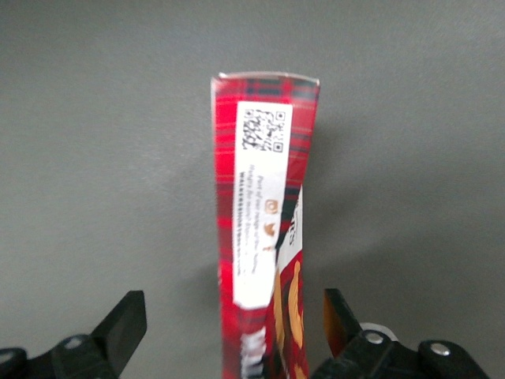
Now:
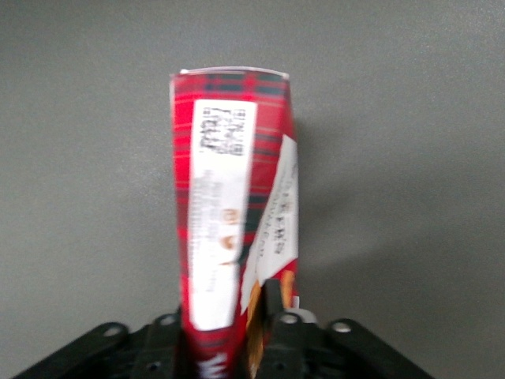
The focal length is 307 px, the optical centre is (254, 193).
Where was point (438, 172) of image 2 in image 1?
[433, 170]
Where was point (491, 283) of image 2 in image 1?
[482, 275]
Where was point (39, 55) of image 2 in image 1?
[54, 58]
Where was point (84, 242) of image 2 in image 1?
[96, 236]
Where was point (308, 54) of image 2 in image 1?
[310, 57]
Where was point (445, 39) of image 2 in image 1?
[440, 44]
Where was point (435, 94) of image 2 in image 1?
[431, 96]
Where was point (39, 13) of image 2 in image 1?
[56, 18]
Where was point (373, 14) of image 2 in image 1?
[372, 20]
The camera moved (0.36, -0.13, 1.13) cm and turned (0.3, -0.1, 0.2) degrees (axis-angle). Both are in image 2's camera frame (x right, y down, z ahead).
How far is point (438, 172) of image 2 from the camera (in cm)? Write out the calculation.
Match in image 1: (433, 170)
Lens distortion: small
With the camera's turn undone = (433, 170) rotated by (-0.3, 0.1, -0.2) degrees = (434, 171)
Disparity in x = 434 - 438 = -4 px, too small to triangulate
Depth: about 19.3 cm
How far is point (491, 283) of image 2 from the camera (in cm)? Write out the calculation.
Match in image 1: (482, 275)
Lens distortion: small
With the camera's turn undone = (482, 275) rotated by (-0.3, 0.1, -0.2) degrees = (483, 276)
Disparity in x = 483 - 491 = -8 px, too small to triangulate
Depth: about 19.5 cm
